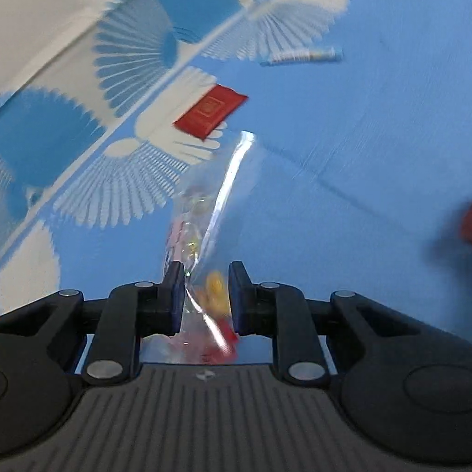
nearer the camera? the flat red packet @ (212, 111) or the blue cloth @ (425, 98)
The blue cloth.
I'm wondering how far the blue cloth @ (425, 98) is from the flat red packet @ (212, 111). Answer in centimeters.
24cm.
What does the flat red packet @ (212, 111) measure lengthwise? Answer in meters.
0.08m.
